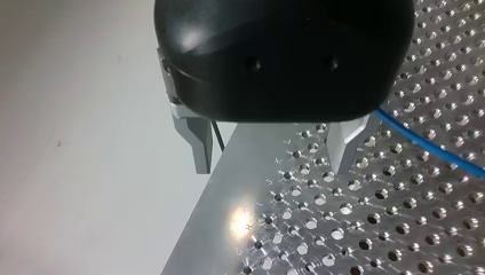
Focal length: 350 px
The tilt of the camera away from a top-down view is 30 degrees.
